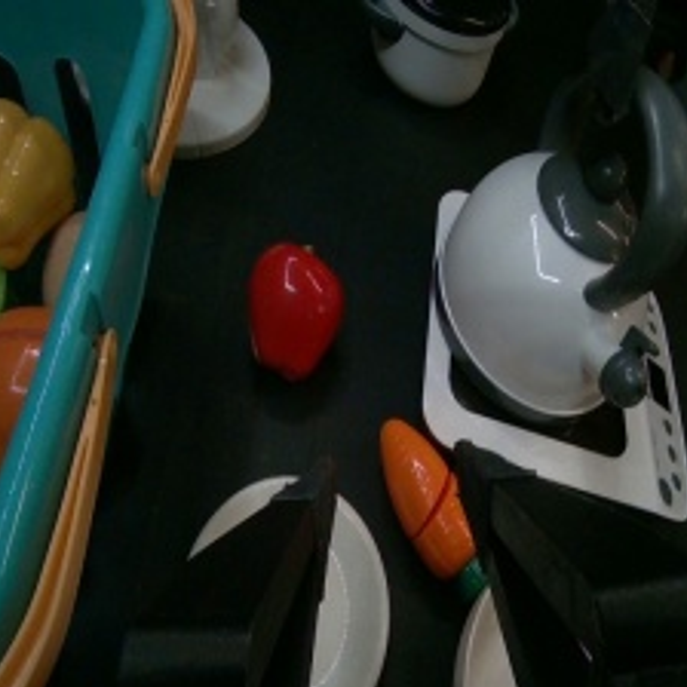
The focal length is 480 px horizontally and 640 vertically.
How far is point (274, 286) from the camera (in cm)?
25.2
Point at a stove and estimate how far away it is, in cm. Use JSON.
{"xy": [578, 446], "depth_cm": 27.8}
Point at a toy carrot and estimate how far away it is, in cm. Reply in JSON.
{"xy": [430, 501], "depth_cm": 23.9}
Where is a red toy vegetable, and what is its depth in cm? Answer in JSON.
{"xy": [295, 311], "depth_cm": 25.2}
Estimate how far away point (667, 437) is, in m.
0.298
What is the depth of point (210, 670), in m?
0.069
